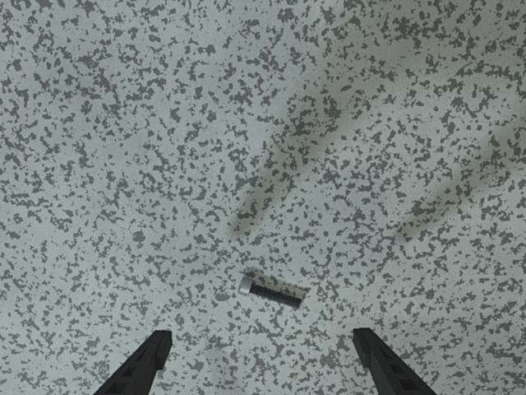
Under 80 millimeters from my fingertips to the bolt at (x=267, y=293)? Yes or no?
yes
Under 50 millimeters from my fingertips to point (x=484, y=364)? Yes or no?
no
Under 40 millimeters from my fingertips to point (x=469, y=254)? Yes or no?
no
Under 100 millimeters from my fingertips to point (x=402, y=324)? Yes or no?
yes
